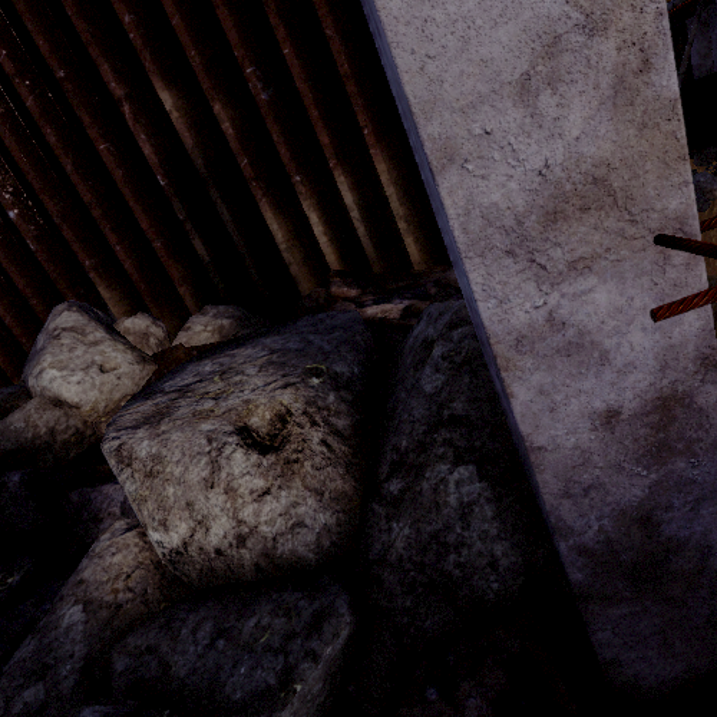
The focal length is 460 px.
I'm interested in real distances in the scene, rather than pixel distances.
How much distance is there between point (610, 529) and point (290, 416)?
181 cm

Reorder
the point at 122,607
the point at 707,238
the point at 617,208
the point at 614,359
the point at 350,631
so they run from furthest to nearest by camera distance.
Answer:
the point at 707,238
the point at 122,607
the point at 350,631
the point at 614,359
the point at 617,208

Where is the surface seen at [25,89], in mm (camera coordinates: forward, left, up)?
(5583, 3803, 3067)

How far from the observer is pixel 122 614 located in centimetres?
246

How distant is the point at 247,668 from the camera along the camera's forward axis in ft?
6.77

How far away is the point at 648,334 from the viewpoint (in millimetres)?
1285

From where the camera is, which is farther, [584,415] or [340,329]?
[340,329]

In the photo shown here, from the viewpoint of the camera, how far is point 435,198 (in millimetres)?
1422

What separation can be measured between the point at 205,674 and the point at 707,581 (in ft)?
6.98

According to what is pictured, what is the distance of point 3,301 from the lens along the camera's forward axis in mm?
6575

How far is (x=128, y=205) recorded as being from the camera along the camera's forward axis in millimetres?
5960

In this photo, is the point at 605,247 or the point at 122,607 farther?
the point at 122,607

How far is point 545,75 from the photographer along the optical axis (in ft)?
3.60

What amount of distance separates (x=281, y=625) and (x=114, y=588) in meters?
1.04

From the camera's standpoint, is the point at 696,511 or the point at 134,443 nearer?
the point at 696,511

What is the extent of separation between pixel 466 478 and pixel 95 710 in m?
1.86

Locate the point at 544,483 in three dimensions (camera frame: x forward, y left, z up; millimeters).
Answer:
(1486, -622, -421)

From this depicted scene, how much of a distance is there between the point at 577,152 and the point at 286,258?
5115 mm

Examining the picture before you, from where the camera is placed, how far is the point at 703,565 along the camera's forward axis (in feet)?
5.08

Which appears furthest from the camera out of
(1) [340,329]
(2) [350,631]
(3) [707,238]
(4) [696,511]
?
(3) [707,238]

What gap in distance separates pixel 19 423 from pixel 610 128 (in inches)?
188

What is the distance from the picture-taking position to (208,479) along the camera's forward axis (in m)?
2.39

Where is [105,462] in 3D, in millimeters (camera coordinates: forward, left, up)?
(4269, 2291, -956)
